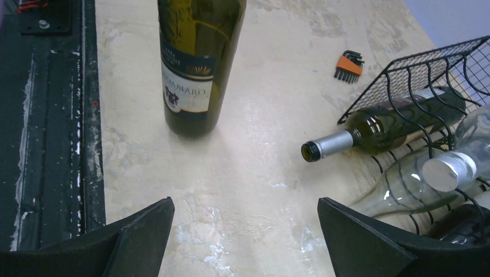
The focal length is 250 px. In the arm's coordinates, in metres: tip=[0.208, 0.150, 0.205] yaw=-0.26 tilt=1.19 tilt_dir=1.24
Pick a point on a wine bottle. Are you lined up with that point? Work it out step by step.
Wine bottle: at (456, 230)
Where the gripper would land if it went straight down: (219, 235)
Error right in the image ≈ 0.298 m
Error up in the image ≈ 0.001 m
Image right, in the arm's axes = (cos(yaw), sin(yaw)) = (cos(-0.26), sin(-0.26)) = (0.966, -0.257)
Image up, in the arm's axes = (-sin(yaw), cos(yaw)) = (0.257, 0.966)
Move = error right × image right + error up × image up = 0.298 × (0.966, -0.257) + 0.001 × (0.257, 0.966) = (0.288, -0.076) m
Target = tip + move = (0.208, 0.150) + (0.288, -0.076) = (0.496, 0.074) m
Distance to move = √(0.288² + (-0.076)²) = 0.298 m
Lined up (within 0.02 m)? 0.298 ≥ 0.02, so no
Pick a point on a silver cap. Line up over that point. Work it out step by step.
Silver cap: at (449, 169)
Where the gripper would land if it went straight down: (219, 235)
Error right in the image ≈ 0.194 m
Error up in the image ≈ 0.041 m
Image right, in the arm's axes = (cos(yaw), sin(yaw)) = (cos(-0.26), sin(-0.26)) = (0.966, -0.257)
Image up, in the arm's axes = (-sin(yaw), cos(yaw)) = (0.257, 0.966)
Move = error right × image right + error up × image up = 0.194 × (0.966, -0.257) + 0.041 × (0.257, 0.966) = (0.198, -0.010) m
Target = tip + move = (0.208, 0.150) + (0.198, -0.010) = (0.406, 0.140) m
Distance to move = √(0.198² + (-0.010)²) = 0.198 m
Lined up already (within 0.02 m)? 0.198 ≥ 0.02, so no
